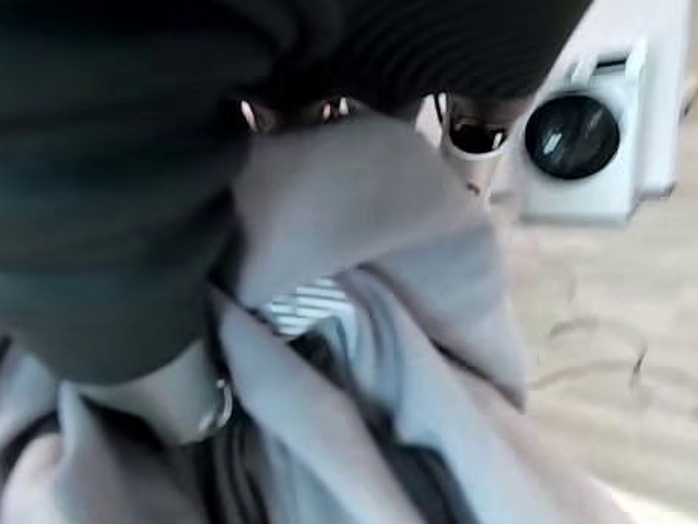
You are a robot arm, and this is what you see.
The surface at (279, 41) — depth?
approx. 6.9cm
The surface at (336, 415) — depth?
approx. 10.5cm
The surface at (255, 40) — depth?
approx. 6.7cm
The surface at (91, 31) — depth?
approx. 5.4cm
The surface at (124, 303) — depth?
approx. 8.4cm
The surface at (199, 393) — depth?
approx. 10.7cm
